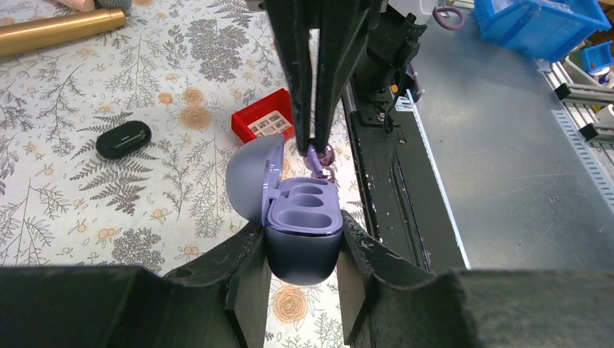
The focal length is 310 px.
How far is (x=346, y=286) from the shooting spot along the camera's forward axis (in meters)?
0.103

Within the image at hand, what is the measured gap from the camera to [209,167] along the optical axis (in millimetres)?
422

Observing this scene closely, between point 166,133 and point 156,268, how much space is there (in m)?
0.186

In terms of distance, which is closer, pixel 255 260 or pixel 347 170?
pixel 255 260

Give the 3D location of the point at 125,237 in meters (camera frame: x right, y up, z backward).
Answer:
(-0.211, -0.069, -0.356)

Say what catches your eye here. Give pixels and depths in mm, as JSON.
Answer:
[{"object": "closed black case", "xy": [124, 140], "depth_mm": 389}, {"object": "pale purple oval charging case", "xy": [304, 232], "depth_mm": 99}]

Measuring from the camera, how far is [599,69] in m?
2.182

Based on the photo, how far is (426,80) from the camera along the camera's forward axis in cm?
61.2

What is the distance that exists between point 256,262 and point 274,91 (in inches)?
15.87

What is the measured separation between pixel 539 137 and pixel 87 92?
0.789 m

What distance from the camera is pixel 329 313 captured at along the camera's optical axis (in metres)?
0.366

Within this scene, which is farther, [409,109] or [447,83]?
[447,83]

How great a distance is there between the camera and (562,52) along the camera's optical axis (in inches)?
28.66

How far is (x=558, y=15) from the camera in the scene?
25.61 inches

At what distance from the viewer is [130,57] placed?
48.2 centimetres

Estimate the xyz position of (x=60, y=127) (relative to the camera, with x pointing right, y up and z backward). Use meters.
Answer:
(-0.324, 0.064, -0.402)

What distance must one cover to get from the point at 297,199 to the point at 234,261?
4.7 centimetres

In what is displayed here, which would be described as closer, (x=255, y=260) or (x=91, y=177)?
(x=255, y=260)
